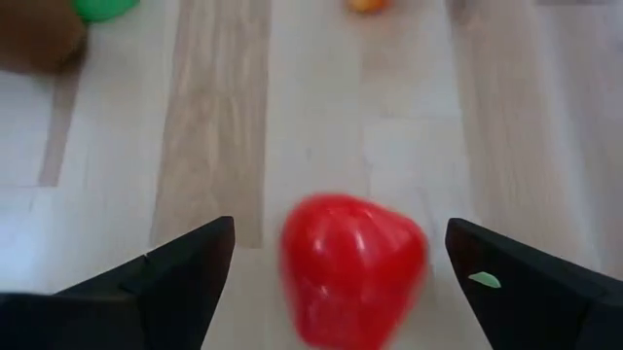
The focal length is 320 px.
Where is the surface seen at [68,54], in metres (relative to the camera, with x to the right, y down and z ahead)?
(-0.111, -0.055, 0.143)

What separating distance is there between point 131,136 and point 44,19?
5.6 cm

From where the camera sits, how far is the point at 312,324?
10.9 centimetres

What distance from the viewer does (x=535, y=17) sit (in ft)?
0.511

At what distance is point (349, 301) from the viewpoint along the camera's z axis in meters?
0.107

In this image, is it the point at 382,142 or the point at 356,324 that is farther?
the point at 382,142

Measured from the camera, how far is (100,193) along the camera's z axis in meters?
0.136

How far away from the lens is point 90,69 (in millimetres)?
152

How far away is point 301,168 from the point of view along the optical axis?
0.137m

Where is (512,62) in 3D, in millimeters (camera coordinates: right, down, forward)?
(95, -54, 149)

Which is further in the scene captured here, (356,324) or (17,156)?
(17,156)

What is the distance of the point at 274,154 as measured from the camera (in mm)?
139

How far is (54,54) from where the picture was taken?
5.42 inches

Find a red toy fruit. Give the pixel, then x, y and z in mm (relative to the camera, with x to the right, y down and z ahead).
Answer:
[352,267], at (14, 31, 108)

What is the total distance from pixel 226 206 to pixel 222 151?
0.025 metres

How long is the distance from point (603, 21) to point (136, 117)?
229 millimetres

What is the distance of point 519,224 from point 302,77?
114 millimetres
